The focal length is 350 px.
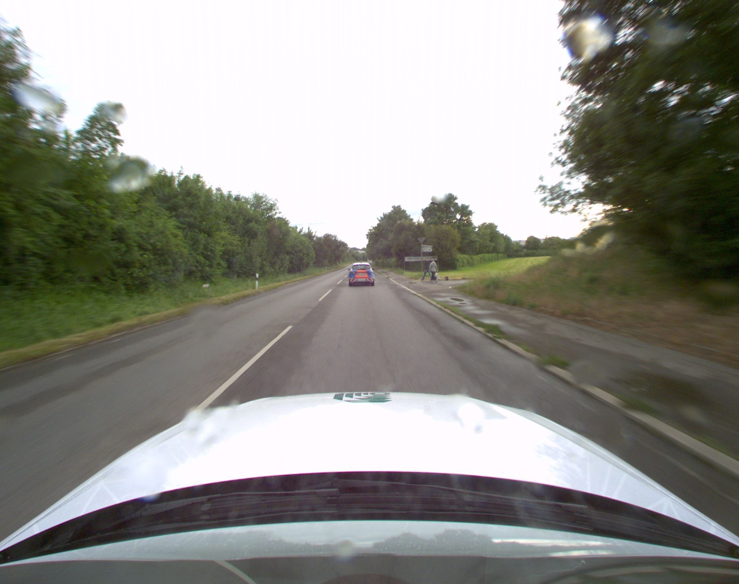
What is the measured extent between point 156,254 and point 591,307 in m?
18.5

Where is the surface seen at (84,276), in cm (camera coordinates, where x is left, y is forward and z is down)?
(1150, 1350, -62)

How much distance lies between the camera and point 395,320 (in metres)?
9.17

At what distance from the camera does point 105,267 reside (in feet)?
48.1

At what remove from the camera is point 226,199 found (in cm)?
3790

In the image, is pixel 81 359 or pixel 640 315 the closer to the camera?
pixel 81 359

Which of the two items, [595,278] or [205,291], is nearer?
[595,278]

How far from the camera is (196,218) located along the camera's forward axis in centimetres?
2181

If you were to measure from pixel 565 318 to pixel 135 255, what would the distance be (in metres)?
16.8

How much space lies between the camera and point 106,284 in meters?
14.1

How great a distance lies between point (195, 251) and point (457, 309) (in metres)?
17.5

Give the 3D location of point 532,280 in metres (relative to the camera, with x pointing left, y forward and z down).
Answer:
(-5.43, 11.84, -0.42)

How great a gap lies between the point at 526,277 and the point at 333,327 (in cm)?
727

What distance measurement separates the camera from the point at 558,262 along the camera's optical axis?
1259 centimetres

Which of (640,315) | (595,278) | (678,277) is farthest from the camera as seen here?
(595,278)

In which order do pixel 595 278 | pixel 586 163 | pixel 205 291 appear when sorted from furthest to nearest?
1. pixel 205 291
2. pixel 595 278
3. pixel 586 163

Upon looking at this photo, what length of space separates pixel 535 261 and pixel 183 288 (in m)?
17.2

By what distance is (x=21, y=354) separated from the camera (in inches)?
243

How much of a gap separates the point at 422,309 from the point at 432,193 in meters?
63.1

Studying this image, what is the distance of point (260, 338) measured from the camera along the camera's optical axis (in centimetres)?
726

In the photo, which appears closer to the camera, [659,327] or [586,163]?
[659,327]

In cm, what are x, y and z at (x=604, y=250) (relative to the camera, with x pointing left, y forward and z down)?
(-727, 1099, -131)

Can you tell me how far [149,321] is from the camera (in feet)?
32.4
